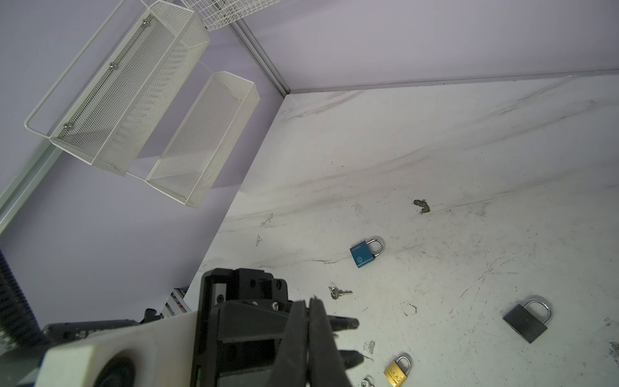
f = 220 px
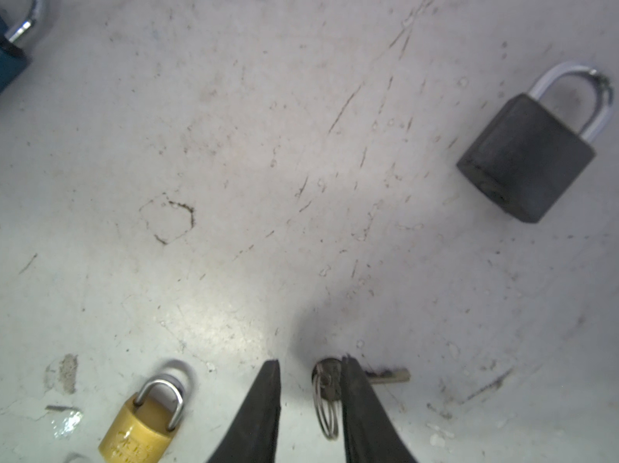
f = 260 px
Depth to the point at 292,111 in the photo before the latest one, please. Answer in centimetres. 73.1 centimeters
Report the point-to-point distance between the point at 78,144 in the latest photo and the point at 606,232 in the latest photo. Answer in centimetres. 21.5 centimeters
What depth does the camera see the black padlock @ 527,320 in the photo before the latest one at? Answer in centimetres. 27.8 centimeters
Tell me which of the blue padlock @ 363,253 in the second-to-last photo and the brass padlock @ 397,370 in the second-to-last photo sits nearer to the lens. The brass padlock
